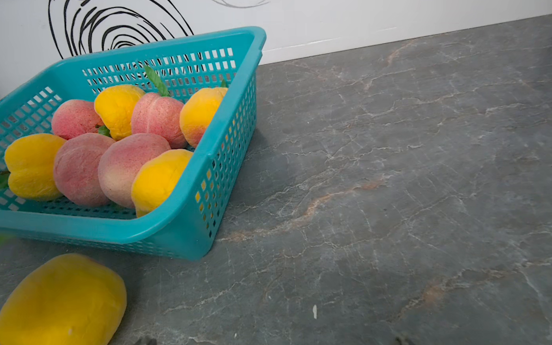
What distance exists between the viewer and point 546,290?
17.8 cm

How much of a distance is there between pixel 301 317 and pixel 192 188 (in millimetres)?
122

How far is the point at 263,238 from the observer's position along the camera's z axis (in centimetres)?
25.0

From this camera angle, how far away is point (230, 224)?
0.269 meters

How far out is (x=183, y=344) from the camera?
0.678ft

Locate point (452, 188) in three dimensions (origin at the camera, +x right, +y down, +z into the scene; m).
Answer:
(0.159, 0.013, 0.240)

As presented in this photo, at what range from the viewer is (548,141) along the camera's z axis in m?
0.249

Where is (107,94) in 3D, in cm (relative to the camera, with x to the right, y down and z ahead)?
(-22.0, -9.5, 34.4)

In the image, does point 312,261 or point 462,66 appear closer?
point 312,261

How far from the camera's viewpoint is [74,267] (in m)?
0.199

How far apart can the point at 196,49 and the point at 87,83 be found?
0.666 feet

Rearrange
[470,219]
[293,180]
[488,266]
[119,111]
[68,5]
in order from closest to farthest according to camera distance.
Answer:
[488,266], [470,219], [293,180], [119,111], [68,5]

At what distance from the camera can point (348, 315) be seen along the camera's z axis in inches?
7.63

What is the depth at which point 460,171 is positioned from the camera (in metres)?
0.250

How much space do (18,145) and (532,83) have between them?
0.595 m

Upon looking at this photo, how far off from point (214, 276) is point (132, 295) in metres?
0.079

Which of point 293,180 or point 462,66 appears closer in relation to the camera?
point 293,180
